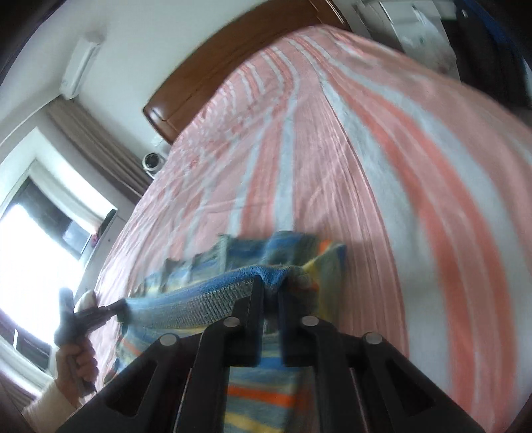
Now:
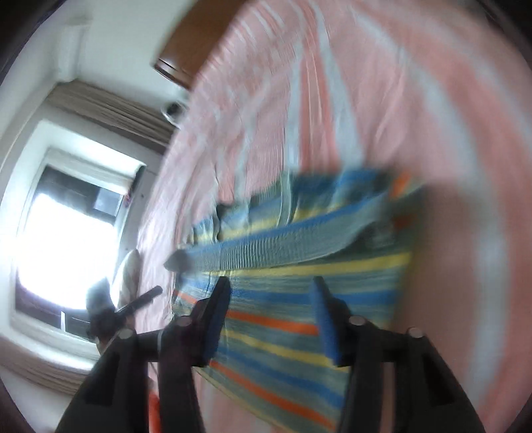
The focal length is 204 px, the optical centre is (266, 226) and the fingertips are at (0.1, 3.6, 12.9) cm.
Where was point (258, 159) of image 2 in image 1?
[207, 220]
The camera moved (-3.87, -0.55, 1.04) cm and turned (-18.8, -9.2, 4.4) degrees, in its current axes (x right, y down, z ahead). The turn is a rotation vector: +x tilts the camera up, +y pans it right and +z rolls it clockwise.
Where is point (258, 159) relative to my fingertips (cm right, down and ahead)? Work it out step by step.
Same point in image 1: (207, 220)
Lens distortion: small
With the camera's turn undone = (207, 220) rotated by (18.8, 9.2, -4.4) degrees = (236, 155)
Parallax in x = 236 - 258 = -22 px
Pixels from centre = 236 - 266 = -30 px
Depth = (focal length × move right - pixels from centre × move ahead) / parallax = (204 × (-3.87) - (-30) × 1.04) / (-22) = (-789.48 - (-31.2)) / (-22) = -758.28 / (-22) = 34.5 cm
Right of the camera ≈ -1.5 cm
Down from the camera ≈ -11.8 cm
From the fingertips = (right, down, depth) - fingertips = (-1.5, -11.8, 34.5) - (0.1, 3.6, 12.9) = (-1.6, -15.4, 21.6) cm
Between the fingers? no
